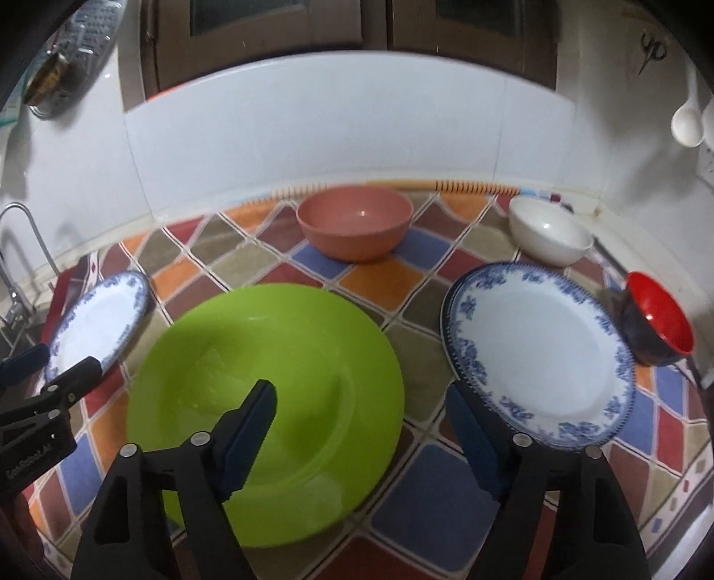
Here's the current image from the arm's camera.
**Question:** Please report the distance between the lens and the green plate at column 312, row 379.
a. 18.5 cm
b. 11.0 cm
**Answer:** a

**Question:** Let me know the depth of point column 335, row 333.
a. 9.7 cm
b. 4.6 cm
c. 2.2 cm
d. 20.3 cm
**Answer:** d

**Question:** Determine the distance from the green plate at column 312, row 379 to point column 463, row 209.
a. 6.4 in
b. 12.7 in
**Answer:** b

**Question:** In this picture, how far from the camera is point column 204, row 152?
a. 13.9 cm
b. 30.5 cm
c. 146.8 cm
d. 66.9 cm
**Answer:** b

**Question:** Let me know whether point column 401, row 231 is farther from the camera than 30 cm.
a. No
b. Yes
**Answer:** a

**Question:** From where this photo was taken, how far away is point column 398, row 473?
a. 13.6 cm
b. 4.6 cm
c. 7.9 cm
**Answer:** a

